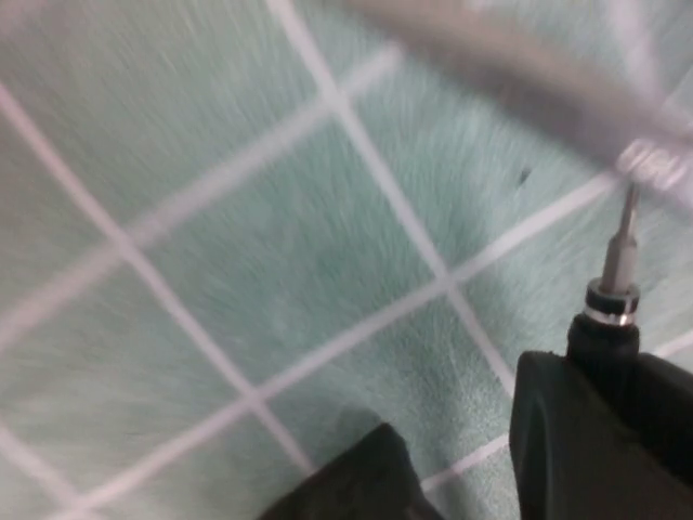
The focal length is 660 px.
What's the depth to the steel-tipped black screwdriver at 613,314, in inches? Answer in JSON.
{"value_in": 4.5}
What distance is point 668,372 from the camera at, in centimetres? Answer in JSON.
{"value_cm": 10.4}
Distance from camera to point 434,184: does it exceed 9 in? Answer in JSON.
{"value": false}
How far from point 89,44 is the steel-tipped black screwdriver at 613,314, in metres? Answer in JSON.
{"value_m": 0.105}
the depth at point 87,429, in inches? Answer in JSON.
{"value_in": 6.0}
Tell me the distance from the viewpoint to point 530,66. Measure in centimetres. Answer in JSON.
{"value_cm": 12.6}
